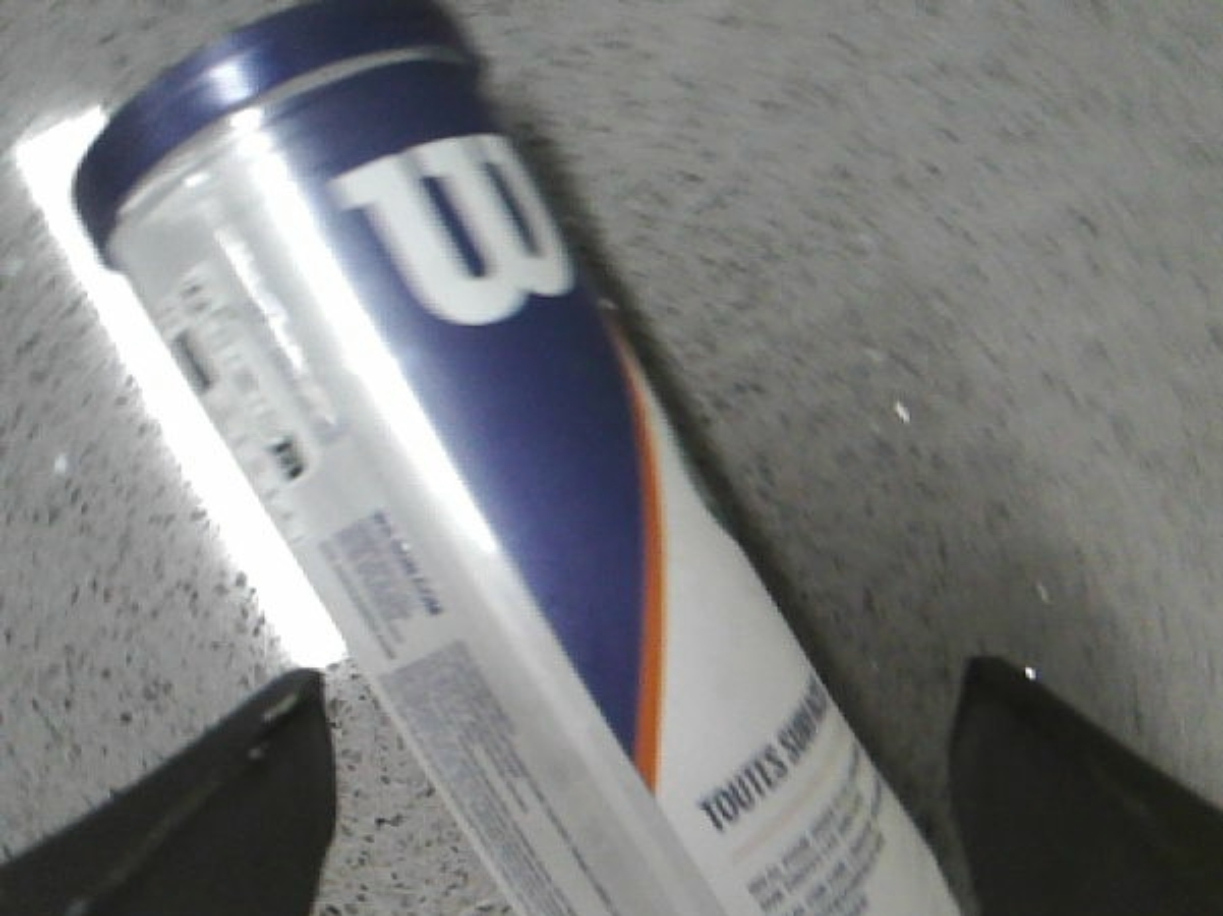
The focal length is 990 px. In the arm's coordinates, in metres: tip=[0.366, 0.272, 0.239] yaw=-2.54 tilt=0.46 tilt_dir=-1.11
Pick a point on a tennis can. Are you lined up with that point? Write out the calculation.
Tennis can: pixel (318, 212)
Going straight down, the gripper lands at: (645, 693)
Offset right in the picture ≈ -0.048 m
Offset up in the picture ≈ 0.075 m
Picture right, in the arm's axes = (cos(yaw), sin(yaw)) = (cos(-2.54), sin(-2.54)) = (-0.824, -0.566)
Picture up, in the arm's axes = (-sin(yaw), cos(yaw)) = (0.566, -0.824)
Move = offset right * picture right + offset up * picture up = -0.048 * (-0.824, -0.566) + 0.075 * (0.566, -0.824) = (0.082, -0.035) m
Target = tip + move = (0.366, 0.272) + (0.082, -0.035) = (0.448, 0.237) m
Length of the move = sqrt(0.082^2 + (-0.035)^2) = 0.089 m
Lined up (within 0.02 m)? 0.089 >= 0.02, so no
